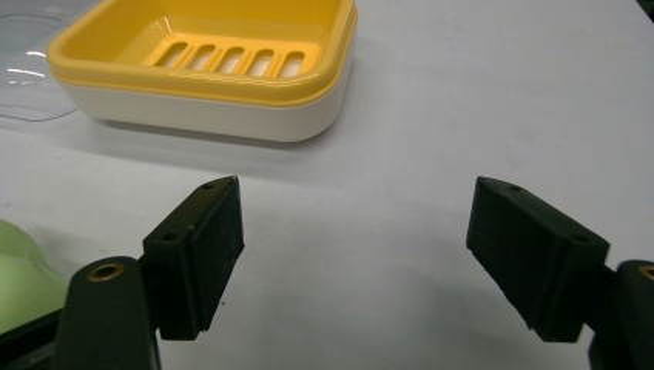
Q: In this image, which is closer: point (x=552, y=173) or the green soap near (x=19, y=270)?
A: It's the green soap near (x=19, y=270).
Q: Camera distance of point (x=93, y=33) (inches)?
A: Its depth is about 6.3 in.
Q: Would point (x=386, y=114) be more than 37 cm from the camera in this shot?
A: no
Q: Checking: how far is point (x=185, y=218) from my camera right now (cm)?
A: About 7.4 cm from the camera.
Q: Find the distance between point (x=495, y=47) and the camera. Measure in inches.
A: Point (x=495, y=47) sits about 7.9 in away.
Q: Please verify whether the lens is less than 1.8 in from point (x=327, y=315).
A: no
